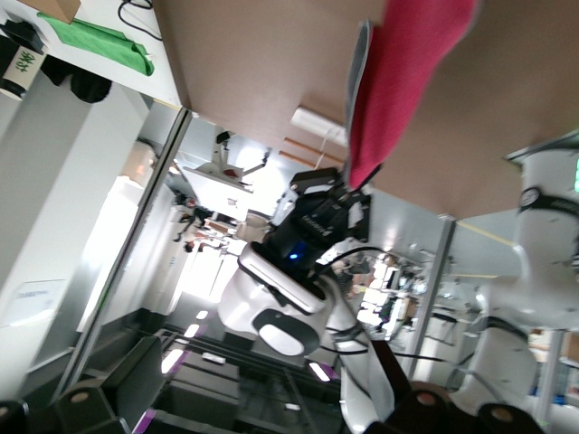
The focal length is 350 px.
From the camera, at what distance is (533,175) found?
31.79 inches

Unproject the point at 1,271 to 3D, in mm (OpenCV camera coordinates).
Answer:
(-1831, 336, 2188)

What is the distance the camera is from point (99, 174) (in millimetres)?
2816

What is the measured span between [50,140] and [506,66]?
258.0cm

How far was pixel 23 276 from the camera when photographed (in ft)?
7.699

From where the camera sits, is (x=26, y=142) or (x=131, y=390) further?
(x=26, y=142)

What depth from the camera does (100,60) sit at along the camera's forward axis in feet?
3.779

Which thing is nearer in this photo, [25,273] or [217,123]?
[217,123]

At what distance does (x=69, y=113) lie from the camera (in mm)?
2311

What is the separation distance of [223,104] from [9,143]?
1.840 metres

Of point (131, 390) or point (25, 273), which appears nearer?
point (131, 390)

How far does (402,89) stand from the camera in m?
0.398

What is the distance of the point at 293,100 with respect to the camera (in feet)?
3.260

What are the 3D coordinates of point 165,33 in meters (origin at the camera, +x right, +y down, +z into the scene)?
(-0.321, -0.470, 0.879)

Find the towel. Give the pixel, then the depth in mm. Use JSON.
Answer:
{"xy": [403, 81], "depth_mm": 394}

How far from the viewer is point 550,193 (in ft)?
2.498

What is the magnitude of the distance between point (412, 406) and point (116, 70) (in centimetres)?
138.9

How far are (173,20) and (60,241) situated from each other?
241.0 cm
